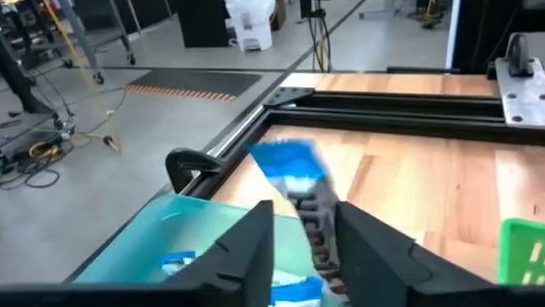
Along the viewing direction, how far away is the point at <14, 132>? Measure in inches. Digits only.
105.7
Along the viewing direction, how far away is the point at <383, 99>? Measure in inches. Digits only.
17.3
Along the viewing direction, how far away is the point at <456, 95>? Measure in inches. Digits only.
16.7
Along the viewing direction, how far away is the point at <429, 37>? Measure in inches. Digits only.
120.3
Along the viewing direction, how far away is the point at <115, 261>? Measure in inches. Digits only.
9.1
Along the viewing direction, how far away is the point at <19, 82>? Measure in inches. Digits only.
110.5
